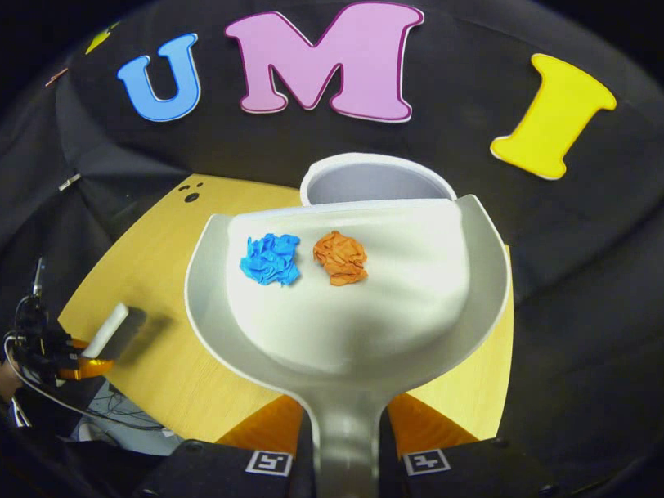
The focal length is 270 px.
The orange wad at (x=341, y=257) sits 16.1 centimeters from the camera.
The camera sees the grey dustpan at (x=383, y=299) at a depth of 15.0 centimeters.
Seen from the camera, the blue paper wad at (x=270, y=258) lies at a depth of 16.6 centimeters.
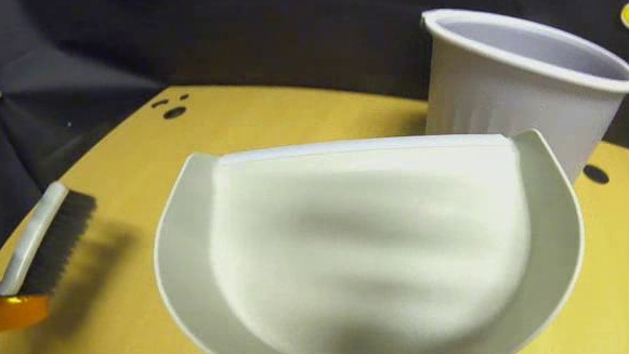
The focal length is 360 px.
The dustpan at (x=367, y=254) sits 15.2 centimeters from the camera.
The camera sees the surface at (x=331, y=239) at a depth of 16.0 centimeters.
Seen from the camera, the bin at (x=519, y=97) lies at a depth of 24.9 centimeters.
